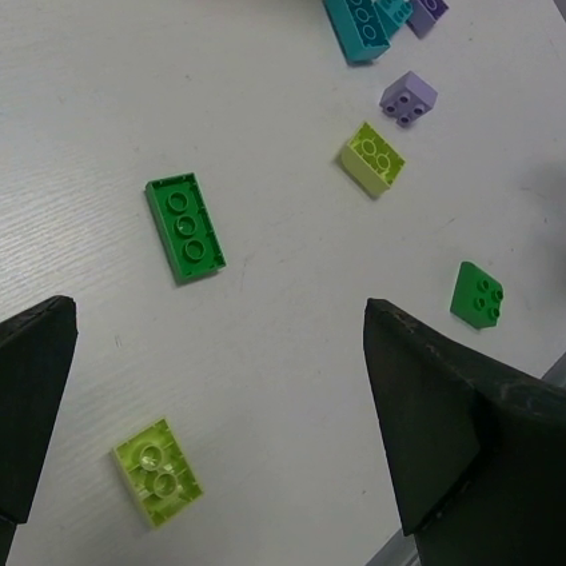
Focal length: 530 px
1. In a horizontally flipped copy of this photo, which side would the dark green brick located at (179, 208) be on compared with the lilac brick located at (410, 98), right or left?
right
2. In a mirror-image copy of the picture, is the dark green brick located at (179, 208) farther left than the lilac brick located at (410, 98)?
no
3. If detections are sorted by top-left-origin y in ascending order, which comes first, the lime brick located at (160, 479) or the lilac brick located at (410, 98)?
the lilac brick
